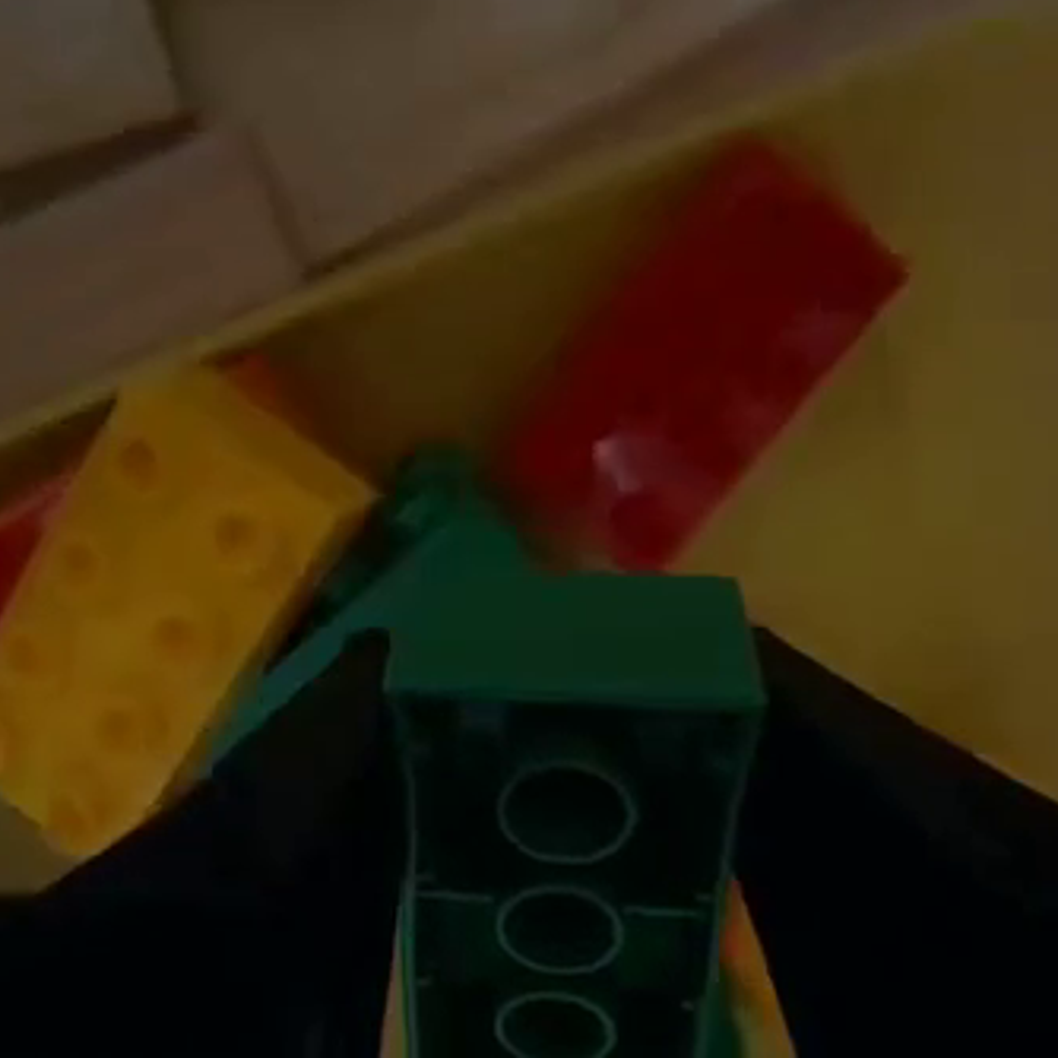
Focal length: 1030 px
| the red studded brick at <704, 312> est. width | 3.4 cm |
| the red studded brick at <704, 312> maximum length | 6.6 cm |
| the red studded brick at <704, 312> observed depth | 15.6 cm |
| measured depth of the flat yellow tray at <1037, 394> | 18.8 cm |
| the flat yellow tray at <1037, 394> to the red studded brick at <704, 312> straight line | 7.6 cm |
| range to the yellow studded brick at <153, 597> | 13.6 cm |
